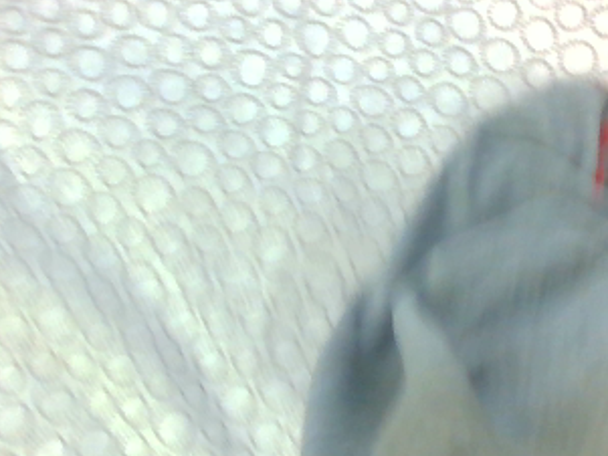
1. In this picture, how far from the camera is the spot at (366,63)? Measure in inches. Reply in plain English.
From the lens, the spot at (366,63) is about 13.5 in away.
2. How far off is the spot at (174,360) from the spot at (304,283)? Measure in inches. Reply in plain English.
Measured point to point, the spot at (304,283) and the spot at (174,360) are 1.6 in apart.
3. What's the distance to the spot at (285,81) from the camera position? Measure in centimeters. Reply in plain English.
The spot at (285,81) lies at roughly 34.1 cm from the camera.
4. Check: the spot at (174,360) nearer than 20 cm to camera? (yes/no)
No
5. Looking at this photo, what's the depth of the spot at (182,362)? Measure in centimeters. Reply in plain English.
Relative to the camera, the spot at (182,362) sits at a depth of 32.5 cm.
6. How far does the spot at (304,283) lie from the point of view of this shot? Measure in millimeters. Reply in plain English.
The z-distance from the camera to the spot at (304,283) is 325 mm.
